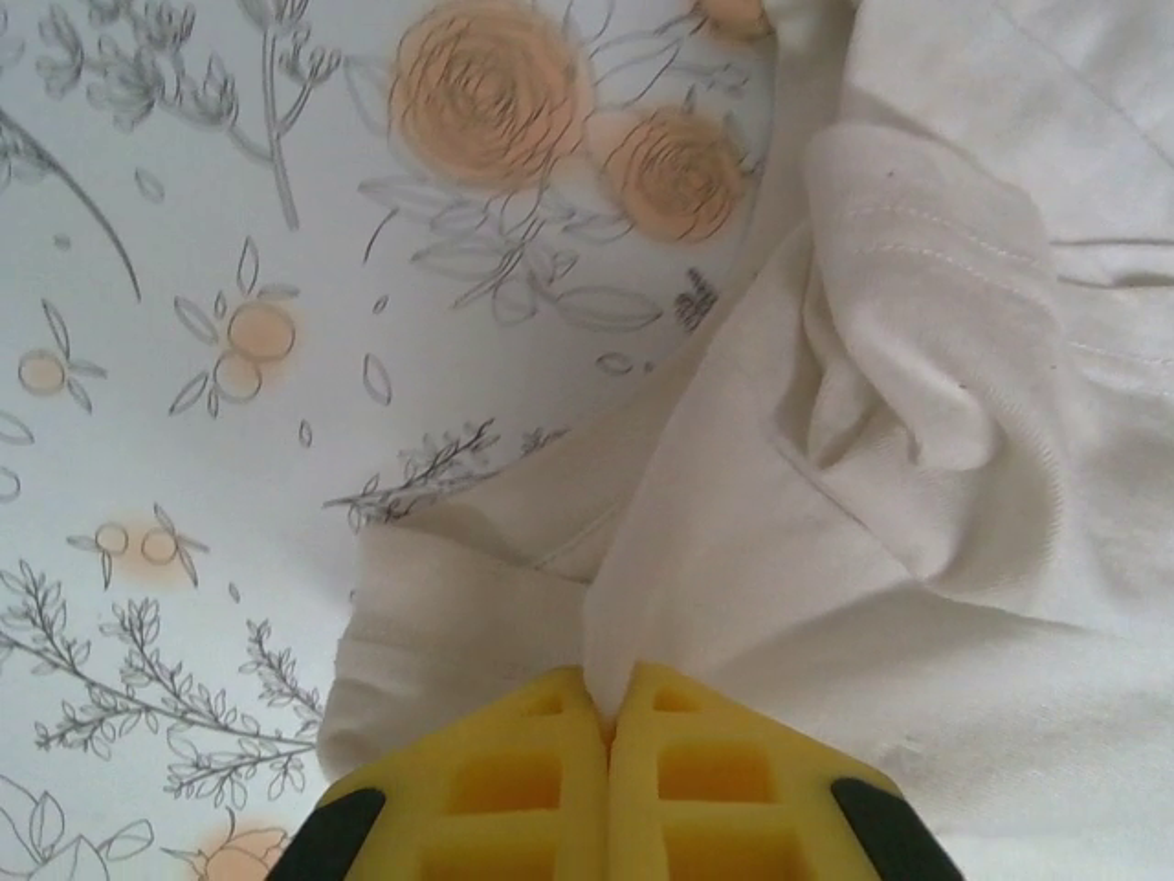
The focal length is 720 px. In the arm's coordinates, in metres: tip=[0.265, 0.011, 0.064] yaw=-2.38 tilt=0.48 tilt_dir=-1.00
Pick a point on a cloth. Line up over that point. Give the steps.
Cloth: at (883, 514)
Going straight down, the gripper lands at: (583, 624)
Error right in the picture ≈ 0.057 m
Error up in the picture ≈ 0.020 m
Picture right, in the arm's axes = (cos(yaw), sin(yaw)) = (cos(-2.38), sin(-2.38)) = (-0.724, -0.690)
Picture up, in the arm's axes = (-sin(yaw), cos(yaw)) = (0.690, -0.724)
Move = error right × picture right + error up × picture up = 0.057 × (-0.724, -0.690) + 0.020 × (0.690, -0.724) = (-0.027, -0.054) m
Target = tip + move = (0.265, 0.011) + (-0.027, -0.054) = (0.238, -0.043) m
Length of the move = √((-0.027)² + (-0.054)²) = 0.060 m
Lined up already (within 0.02 m)? 0.060 ≥ 0.02, so no
